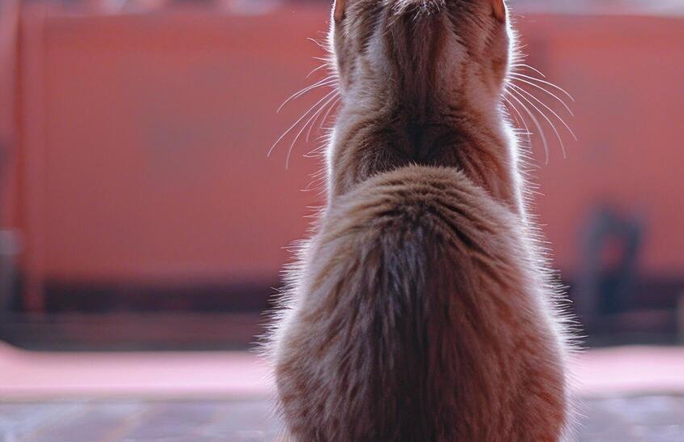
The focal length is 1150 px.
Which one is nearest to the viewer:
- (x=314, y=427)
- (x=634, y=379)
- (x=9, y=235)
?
(x=314, y=427)

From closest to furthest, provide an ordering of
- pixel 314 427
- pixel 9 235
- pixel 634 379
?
pixel 314 427 < pixel 634 379 < pixel 9 235

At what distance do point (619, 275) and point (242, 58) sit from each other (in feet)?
3.95

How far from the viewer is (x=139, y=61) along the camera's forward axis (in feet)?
10.7

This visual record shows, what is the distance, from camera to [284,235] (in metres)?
3.26

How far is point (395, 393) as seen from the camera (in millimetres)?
1075

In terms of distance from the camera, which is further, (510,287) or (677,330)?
(677,330)

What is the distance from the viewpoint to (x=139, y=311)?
3280 millimetres

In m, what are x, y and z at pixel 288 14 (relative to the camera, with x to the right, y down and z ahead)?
(-0.15, -0.58, 3.21)

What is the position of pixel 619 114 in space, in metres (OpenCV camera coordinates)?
(0.79, -0.30, 3.21)

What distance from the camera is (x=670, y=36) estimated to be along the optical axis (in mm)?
3188

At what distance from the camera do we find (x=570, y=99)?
10.5 ft

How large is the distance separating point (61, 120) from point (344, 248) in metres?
2.31

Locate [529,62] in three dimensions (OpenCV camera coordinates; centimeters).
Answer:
(52, -44, 317)

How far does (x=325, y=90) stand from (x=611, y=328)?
3.38 ft

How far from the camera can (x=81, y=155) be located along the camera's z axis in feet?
10.7

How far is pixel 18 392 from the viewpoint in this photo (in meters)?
2.11

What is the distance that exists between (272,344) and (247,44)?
2100mm

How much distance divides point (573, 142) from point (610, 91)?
0.60 feet

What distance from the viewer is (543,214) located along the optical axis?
3.21m

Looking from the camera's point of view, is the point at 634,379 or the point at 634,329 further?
the point at 634,329

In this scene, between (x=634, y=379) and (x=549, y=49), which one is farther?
(x=549, y=49)

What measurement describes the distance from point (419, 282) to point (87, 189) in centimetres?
233
